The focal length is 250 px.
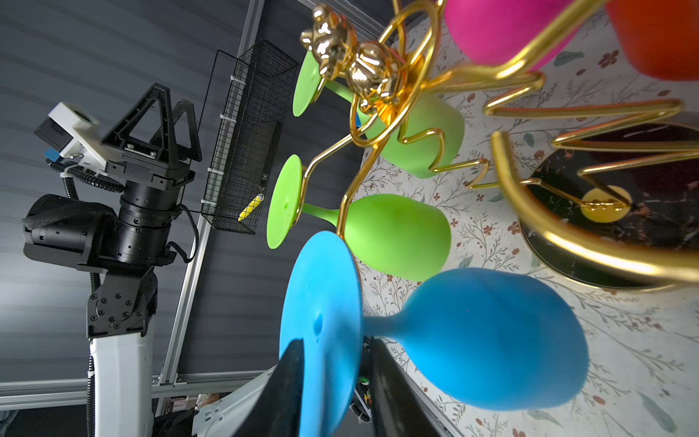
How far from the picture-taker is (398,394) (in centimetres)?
6.7

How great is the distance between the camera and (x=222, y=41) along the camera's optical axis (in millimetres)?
594

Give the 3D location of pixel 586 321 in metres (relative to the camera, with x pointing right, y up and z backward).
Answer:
(0.257, -0.104, -0.250)

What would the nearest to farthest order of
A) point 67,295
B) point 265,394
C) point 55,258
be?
point 265,394, point 55,258, point 67,295

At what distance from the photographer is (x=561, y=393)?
0.452ft

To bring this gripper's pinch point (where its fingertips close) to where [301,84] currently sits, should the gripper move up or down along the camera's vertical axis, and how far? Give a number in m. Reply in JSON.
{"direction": "up", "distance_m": 0.171}

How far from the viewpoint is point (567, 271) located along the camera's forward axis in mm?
257

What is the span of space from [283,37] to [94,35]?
1.304 feet

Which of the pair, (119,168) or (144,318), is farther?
(144,318)

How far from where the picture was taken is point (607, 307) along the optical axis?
24.0 cm

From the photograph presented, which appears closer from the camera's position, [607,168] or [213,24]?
[607,168]

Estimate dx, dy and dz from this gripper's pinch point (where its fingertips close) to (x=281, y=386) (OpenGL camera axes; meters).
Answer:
(-0.014, 0.005, 0.026)

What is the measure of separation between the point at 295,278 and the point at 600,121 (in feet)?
1.201

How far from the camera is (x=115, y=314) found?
30.3 centimetres

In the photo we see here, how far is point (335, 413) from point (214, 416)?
44.1 cm

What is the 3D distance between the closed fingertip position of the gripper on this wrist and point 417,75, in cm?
12.5

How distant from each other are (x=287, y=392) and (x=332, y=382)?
0.021m

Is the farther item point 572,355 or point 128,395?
point 128,395

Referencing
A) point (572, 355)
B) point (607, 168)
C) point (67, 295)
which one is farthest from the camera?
point (67, 295)

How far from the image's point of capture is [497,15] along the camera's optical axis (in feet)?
0.589

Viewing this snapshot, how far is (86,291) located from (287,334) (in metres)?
0.686

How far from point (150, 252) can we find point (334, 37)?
0.342 metres

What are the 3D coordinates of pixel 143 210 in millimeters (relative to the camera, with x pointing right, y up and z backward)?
(-236, 3, -299)

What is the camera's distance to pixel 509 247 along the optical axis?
1.076ft

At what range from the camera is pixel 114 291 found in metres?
0.299

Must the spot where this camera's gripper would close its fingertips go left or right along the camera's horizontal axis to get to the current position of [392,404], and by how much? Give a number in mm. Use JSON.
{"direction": "right", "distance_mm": 17}

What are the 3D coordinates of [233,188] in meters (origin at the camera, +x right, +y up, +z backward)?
(-0.264, 0.059, -0.626)
